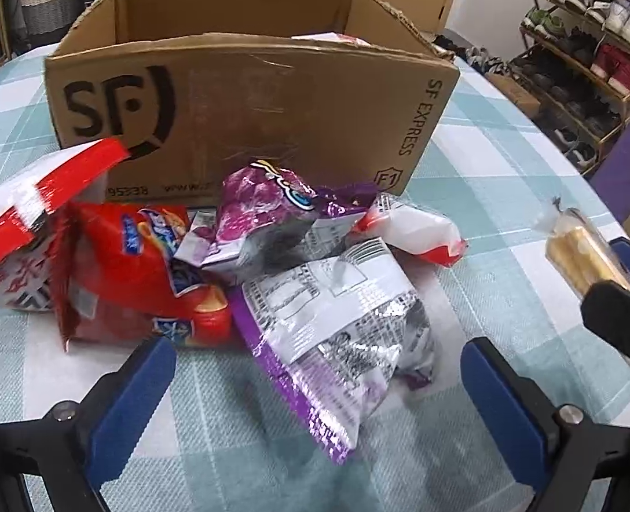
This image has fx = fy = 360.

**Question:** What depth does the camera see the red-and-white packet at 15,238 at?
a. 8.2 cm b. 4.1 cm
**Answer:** a

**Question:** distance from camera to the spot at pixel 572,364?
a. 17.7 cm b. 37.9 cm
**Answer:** a

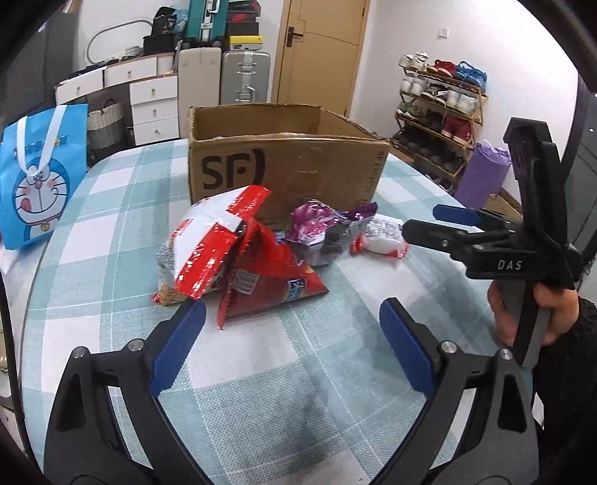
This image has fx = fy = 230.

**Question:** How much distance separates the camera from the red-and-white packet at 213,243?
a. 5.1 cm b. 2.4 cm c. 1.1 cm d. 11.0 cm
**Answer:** d

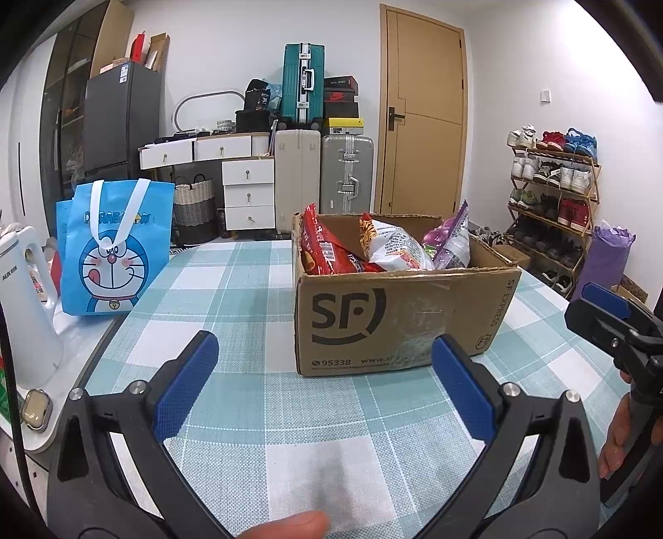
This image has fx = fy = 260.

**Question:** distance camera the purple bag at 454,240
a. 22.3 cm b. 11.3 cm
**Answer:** a

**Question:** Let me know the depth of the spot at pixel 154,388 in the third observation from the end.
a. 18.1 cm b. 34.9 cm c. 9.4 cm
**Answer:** c

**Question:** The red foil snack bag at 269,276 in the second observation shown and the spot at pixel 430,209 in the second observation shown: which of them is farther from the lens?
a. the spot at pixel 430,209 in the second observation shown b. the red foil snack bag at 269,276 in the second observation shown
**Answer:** a

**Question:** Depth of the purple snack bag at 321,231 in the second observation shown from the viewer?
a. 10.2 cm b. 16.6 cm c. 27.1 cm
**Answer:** b

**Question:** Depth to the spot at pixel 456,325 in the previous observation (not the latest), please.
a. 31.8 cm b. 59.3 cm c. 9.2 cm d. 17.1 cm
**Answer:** d

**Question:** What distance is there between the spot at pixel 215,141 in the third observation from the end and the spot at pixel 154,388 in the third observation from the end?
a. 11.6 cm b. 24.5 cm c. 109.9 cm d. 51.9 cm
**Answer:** a

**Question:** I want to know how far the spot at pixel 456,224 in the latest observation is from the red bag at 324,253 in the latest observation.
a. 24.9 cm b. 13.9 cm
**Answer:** b

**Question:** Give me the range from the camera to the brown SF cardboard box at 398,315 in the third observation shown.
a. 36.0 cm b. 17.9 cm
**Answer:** b

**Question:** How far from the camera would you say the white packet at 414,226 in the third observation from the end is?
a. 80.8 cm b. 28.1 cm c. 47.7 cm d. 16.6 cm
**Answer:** d

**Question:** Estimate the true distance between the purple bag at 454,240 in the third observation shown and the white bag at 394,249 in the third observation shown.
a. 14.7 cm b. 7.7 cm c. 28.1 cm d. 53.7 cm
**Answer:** b

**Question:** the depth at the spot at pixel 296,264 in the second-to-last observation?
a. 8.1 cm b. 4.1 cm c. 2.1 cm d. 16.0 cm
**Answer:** d

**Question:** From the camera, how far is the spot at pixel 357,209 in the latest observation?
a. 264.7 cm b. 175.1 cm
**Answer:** b

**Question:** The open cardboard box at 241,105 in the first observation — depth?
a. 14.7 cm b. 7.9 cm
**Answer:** a

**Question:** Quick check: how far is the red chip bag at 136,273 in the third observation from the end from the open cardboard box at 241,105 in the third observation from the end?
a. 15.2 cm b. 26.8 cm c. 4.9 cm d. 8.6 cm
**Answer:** d

